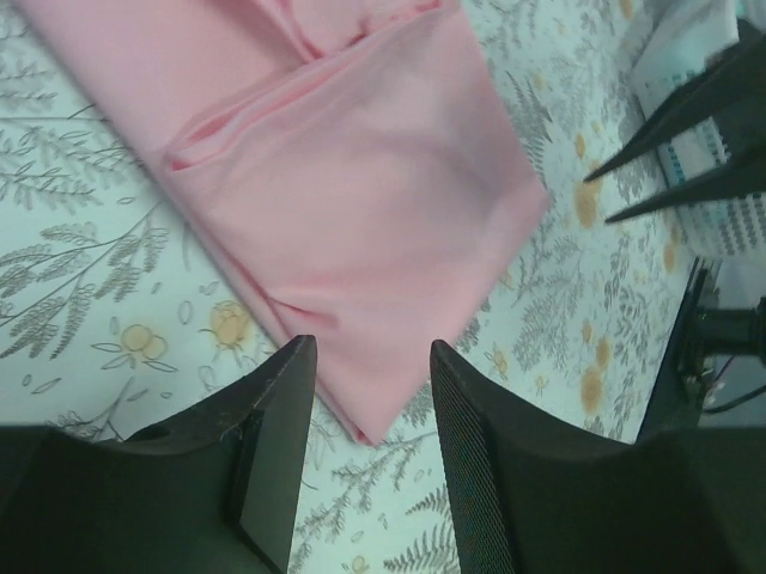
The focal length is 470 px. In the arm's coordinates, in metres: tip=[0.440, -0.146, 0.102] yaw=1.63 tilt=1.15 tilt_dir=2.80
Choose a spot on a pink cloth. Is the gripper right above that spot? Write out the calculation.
Pink cloth: at (330, 140)
Spot straight below the gripper: (249, 347)
Offset right in the image ≈ 0.036 m
Offset up in the image ≈ 0.107 m
Image right, in the arm's axes = (cos(yaw), sin(yaw)) = (cos(1.63), sin(1.63)) = (-0.059, 0.998)
Image up, in the arm's axes = (-sin(yaw), cos(yaw)) = (-0.998, -0.059)
Move = offset right × image right + offset up × image up = 0.036 × (-0.059, 0.998) + 0.107 × (-0.998, -0.059) = (-0.109, 0.030) m
Target = tip + move = (0.440, -0.146) + (-0.109, 0.030) = (0.331, -0.116) m
Distance to move = √((-0.109)² + 0.030²) = 0.113 m
Lined up (within 0.02 m)? 0.113 ≥ 0.02, so no
